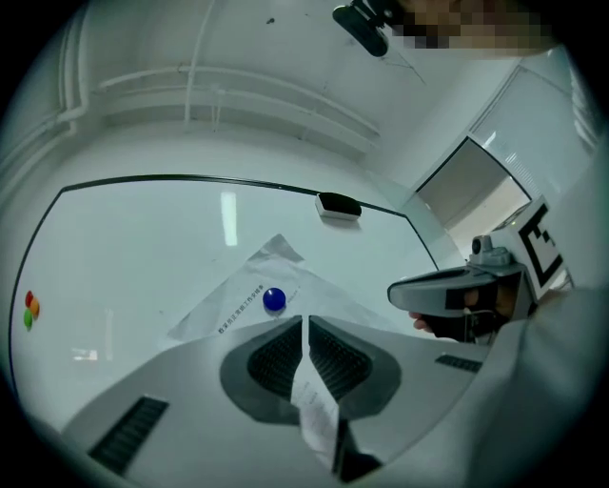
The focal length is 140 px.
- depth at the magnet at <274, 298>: 0.170 m
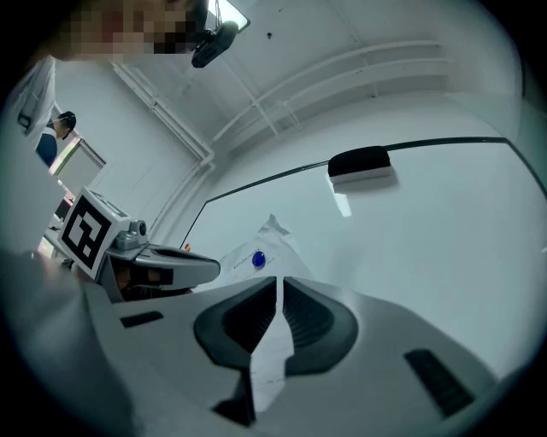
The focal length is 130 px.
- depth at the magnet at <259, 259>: 0.230 m
